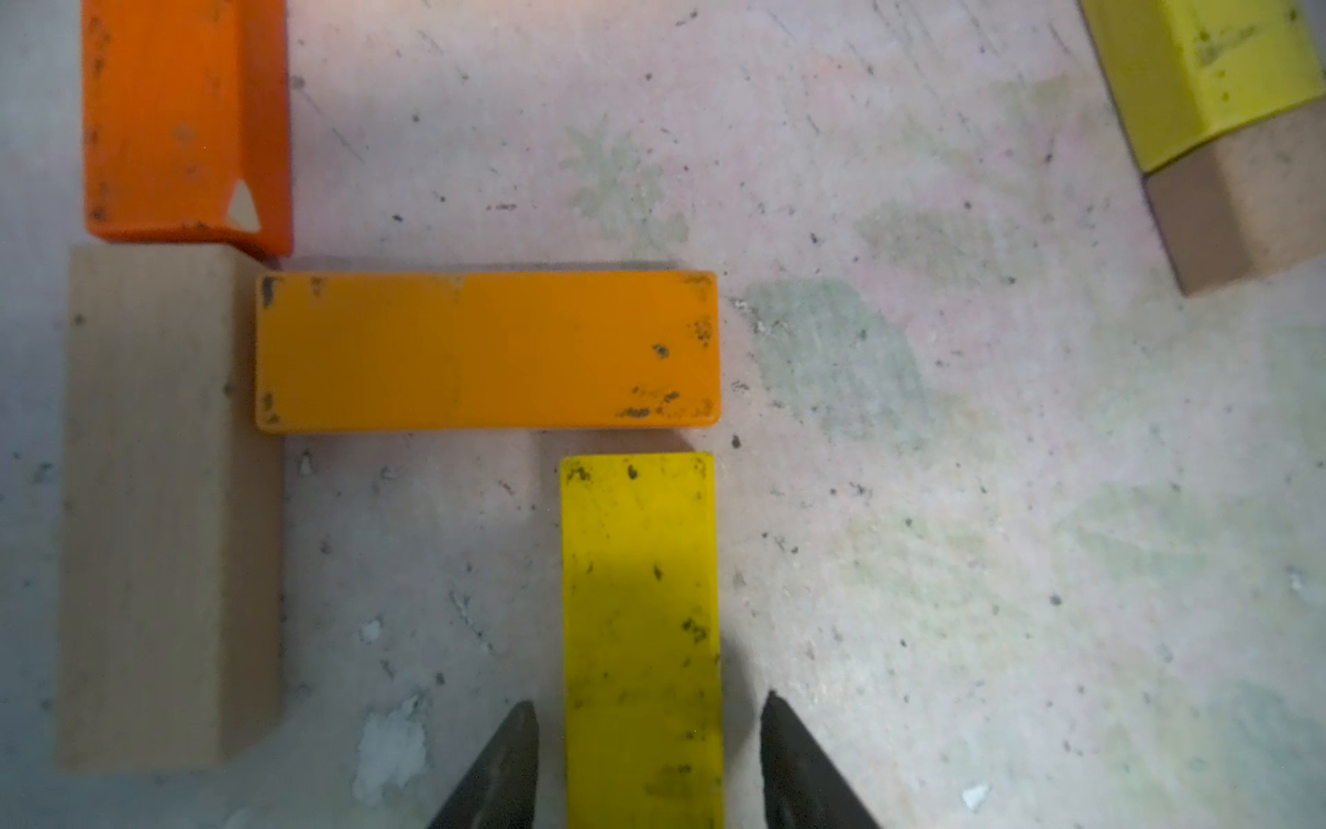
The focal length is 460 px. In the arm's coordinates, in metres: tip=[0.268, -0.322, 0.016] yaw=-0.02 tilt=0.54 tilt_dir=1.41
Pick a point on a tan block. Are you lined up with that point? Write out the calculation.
Tan block: pixel (154, 503)
Going straight down, the gripper lands at: (649, 705)
Gap right in the image: about -0.088 m
Gap up in the image: about 0.040 m
Image right, in the arm's axes = (cos(yaw), sin(yaw)) = (cos(-0.02), sin(-0.02)) = (1.000, -0.020)
Image up, in the arm's axes = (-sin(yaw), cos(yaw)) = (0.020, 1.000)
Move = gap right * image right + gap up * image up = -0.088 * (1.000, -0.020) + 0.040 * (0.020, 1.000) = (-0.087, 0.042) m
New position = tip + move = (0.268, -0.322) + (-0.087, 0.042) = (0.181, -0.280) m
Length of the move = sqrt((-0.087)^2 + 0.042^2) = 0.097 m
Lined up (within 0.02 m)? 0.097 >= 0.02, so no
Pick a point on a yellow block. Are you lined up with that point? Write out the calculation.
Yellow block: pixel (639, 609)
Going straight down, the gripper lands at: (649, 705)
Gap right in the image: about -0.002 m
Gap up in the image: about 0.021 m
Image right, in the arm's axes = (cos(yaw), sin(yaw)) = (cos(-0.02), sin(-0.02)) = (1.000, -0.020)
Image up, in the arm's axes = (-sin(yaw), cos(yaw)) = (0.020, 1.000)
Move = gap right * image right + gap up * image up = -0.002 * (1.000, -0.020) + 0.021 * (0.020, 1.000) = (-0.002, 0.021) m
New position = tip + move = (0.268, -0.322) + (-0.002, 0.021) = (0.266, -0.301) m
Length of the move = sqrt((-0.002)^2 + 0.021^2) = 0.021 m
Lined up (within 0.02 m)? 0.021 >= 0.02, so no
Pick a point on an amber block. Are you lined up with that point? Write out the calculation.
Amber block: pixel (487, 353)
Going straight down, the gripper lands at: (649, 705)
Gap right in the image: about -0.031 m
Gap up in the image: about 0.065 m
Image right, in the arm's axes = (cos(yaw), sin(yaw)) = (cos(-0.02), sin(-0.02)) = (1.000, -0.020)
Image up, in the arm's axes = (-sin(yaw), cos(yaw)) = (0.020, 1.000)
Move = gap right * image right + gap up * image up = -0.031 * (1.000, -0.020) + 0.065 * (0.020, 1.000) = (-0.030, 0.066) m
New position = tip + move = (0.268, -0.322) + (-0.030, 0.066) = (0.238, -0.256) m
Length of the move = sqrt((-0.030)^2 + 0.066^2) = 0.072 m
Lined up (within 0.02 m)? 0.072 >= 0.02, so no
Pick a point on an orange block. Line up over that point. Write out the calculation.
Orange block: pixel (173, 121)
Going straight down, the gripper lands at: (649, 705)
Gap right in the image: about -0.086 m
Gap up in the image: about 0.104 m
Image right, in the arm's axes = (cos(yaw), sin(yaw)) = (cos(-0.02), sin(-0.02)) = (1.000, -0.020)
Image up, in the arm's axes = (-sin(yaw), cos(yaw)) = (0.020, 1.000)
Move = gap right * image right + gap up * image up = -0.086 * (1.000, -0.020) + 0.104 * (0.020, 1.000) = (-0.084, 0.106) m
New position = tip + move = (0.268, -0.322) + (-0.084, 0.106) = (0.184, -0.216) m
Length of the move = sqrt((-0.084)^2 + 0.106^2) = 0.135 m
Lined up already (within 0.02 m)? 0.135 >= 0.02, so no
